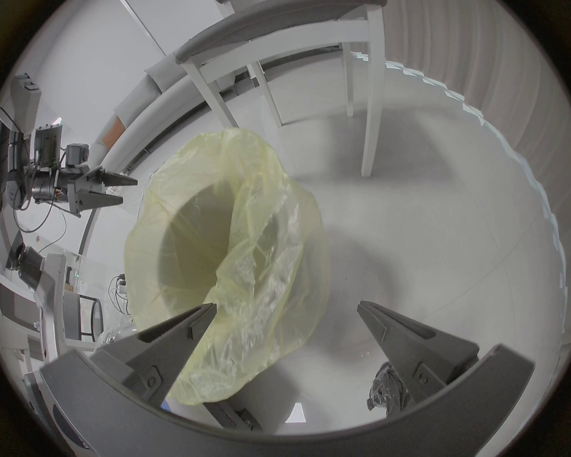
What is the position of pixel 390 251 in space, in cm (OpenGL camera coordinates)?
(25.3, -5.4, -32.3)

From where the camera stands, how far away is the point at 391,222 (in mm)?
347

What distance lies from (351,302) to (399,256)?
159mm

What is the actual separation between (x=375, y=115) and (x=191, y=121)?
1.74 meters

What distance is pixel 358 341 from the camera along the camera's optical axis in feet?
0.89

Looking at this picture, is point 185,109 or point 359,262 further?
point 185,109

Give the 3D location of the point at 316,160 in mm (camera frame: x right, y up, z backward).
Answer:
(111, 237, -500)

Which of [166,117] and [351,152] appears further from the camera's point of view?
[166,117]

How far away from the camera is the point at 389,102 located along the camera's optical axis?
21.23 inches

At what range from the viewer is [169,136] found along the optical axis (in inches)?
52.04

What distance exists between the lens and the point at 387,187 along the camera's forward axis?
38.5 centimetres

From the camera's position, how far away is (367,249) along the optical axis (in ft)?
1.13

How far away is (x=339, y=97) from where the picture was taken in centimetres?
64.9

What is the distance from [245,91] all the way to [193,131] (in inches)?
24.42

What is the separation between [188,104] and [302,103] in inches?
45.23

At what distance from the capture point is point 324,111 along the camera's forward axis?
24.38 inches

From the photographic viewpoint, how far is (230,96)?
121.4 centimetres

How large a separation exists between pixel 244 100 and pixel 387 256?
1.41m

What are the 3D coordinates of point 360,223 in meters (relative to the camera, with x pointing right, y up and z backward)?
(0.197, 0.014, -0.372)

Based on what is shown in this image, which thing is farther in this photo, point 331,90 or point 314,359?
point 331,90

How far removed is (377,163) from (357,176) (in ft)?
0.30

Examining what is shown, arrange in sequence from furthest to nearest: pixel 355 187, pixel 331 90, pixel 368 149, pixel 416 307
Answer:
1. pixel 331 90
2. pixel 355 187
3. pixel 368 149
4. pixel 416 307

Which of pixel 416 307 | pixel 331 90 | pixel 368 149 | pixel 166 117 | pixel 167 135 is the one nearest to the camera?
pixel 416 307
